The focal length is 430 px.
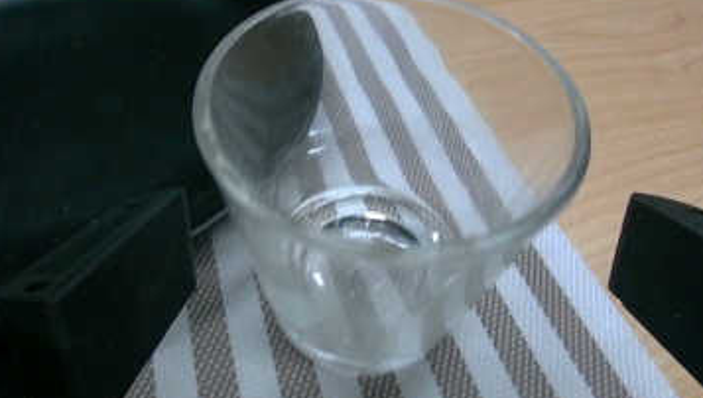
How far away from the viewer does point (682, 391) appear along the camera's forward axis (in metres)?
0.133

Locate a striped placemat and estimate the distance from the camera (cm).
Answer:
[497, 349], 13.8 cm

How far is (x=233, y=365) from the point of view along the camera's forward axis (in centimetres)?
13.1

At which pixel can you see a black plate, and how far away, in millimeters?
[65, 103], 178 millimeters

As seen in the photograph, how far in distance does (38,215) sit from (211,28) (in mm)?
116

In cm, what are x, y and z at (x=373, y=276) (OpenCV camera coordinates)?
(0.3, 1.2, 6.6)

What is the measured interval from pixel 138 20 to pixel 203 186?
11.5 cm

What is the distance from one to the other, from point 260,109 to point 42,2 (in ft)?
0.599

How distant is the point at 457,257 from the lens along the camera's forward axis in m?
0.062

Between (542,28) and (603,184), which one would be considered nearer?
(603,184)

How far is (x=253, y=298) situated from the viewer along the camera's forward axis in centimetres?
14.4

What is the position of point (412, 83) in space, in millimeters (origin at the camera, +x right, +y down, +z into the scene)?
(18, -33, 122)

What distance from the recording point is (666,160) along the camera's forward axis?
0.190 meters

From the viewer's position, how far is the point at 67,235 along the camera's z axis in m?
0.142

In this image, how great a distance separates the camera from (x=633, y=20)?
0.852ft

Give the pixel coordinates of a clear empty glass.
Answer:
(388, 180)

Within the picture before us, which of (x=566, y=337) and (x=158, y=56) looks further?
(x=158, y=56)

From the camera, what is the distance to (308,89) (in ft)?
0.397

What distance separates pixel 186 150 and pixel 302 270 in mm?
114

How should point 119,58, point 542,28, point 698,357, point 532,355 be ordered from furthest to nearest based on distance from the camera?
point 542,28, point 119,58, point 532,355, point 698,357
